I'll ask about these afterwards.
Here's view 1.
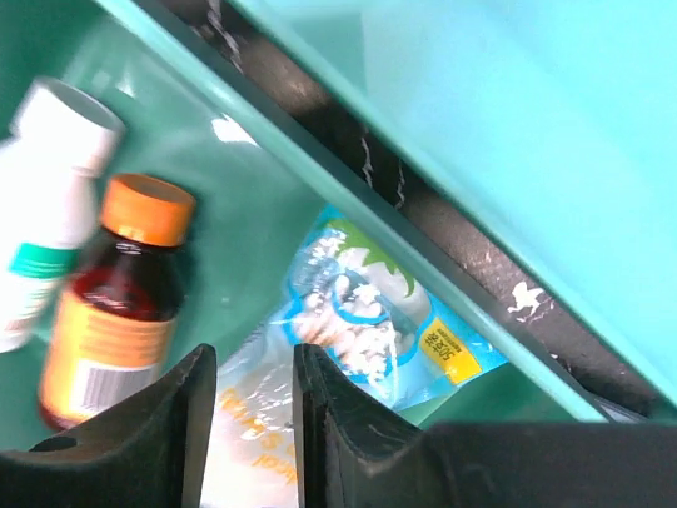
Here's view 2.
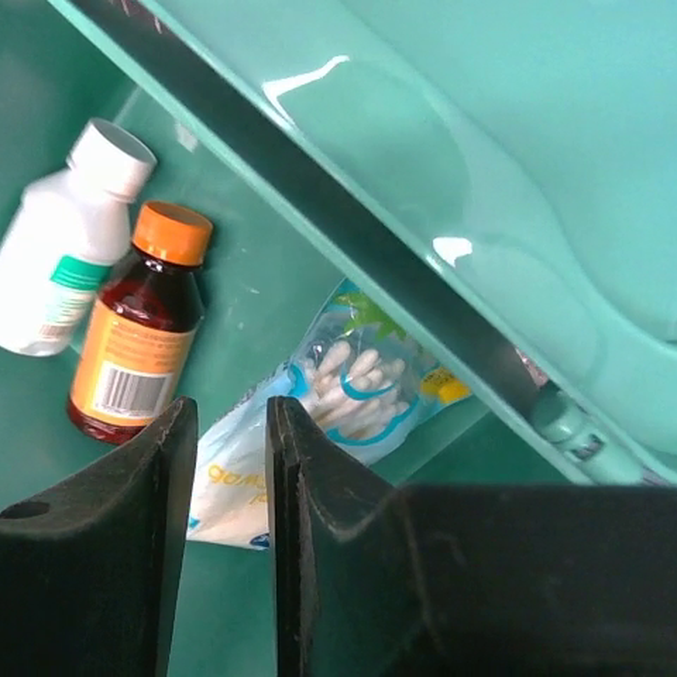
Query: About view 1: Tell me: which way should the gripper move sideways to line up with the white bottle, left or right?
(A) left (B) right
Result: (A)
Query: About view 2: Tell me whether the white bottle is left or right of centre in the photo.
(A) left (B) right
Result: (A)
